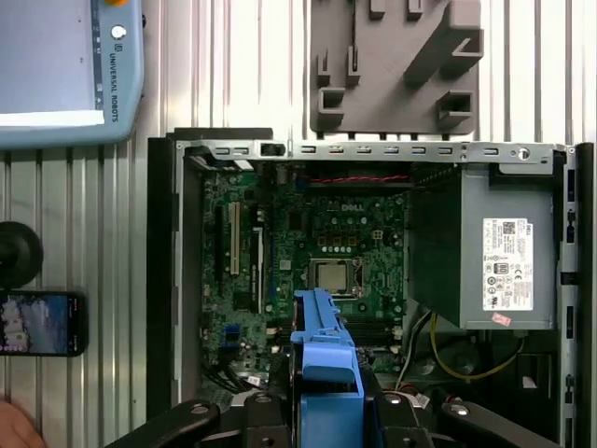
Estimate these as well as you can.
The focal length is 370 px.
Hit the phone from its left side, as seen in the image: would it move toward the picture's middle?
yes

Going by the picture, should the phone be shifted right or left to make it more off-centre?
left

